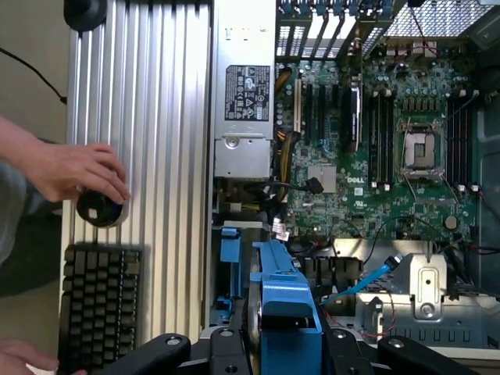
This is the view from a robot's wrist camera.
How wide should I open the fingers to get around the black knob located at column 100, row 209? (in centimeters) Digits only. 6.6
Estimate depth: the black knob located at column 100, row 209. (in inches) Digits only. 18.7
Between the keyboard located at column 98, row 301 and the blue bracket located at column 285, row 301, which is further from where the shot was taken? keyboard
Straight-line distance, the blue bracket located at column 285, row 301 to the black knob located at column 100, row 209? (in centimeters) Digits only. 44.5
